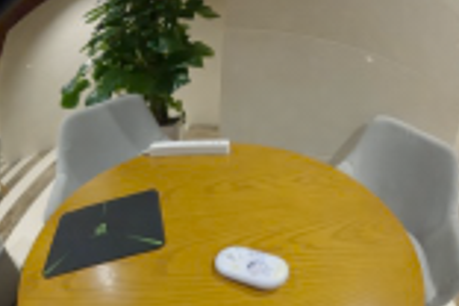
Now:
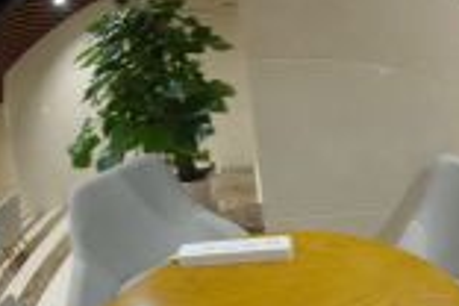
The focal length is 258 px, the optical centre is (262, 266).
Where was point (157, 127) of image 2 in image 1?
[141, 76]
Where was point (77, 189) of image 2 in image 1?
[68, 118]
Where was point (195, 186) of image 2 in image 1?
[166, 129]
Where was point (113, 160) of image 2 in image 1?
[101, 98]
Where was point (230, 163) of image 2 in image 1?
[200, 120]
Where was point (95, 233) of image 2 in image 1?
[78, 153]
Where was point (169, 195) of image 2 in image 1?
[143, 127]
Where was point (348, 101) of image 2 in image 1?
[300, 64]
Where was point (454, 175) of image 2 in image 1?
[388, 131]
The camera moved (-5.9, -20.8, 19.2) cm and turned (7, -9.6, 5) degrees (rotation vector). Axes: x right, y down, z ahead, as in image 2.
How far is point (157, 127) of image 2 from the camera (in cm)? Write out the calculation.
In image 1: (141, 76)
Lens distortion: too large to triangulate
Depth ~ 116.5 cm
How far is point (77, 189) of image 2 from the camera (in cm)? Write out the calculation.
In image 1: (68, 118)
Lens distortion: too large to triangulate
Depth ~ 82.5 cm
